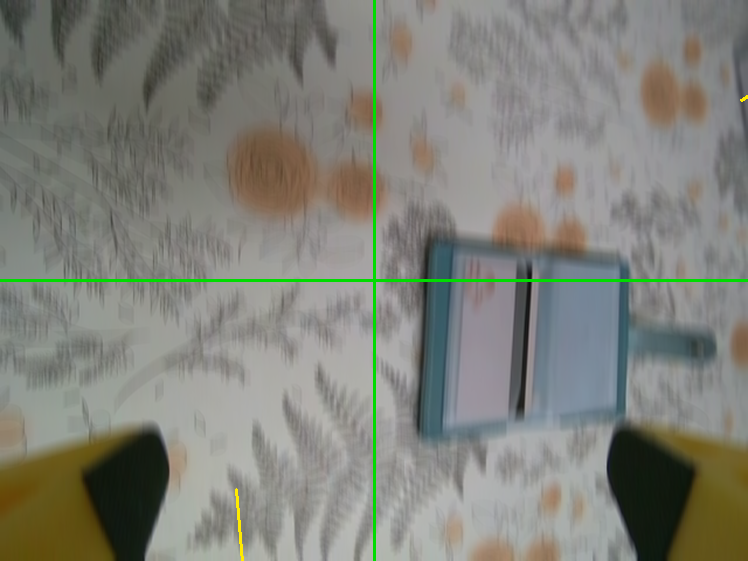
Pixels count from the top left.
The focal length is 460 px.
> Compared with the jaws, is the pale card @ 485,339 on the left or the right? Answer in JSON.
{"result": "right"}
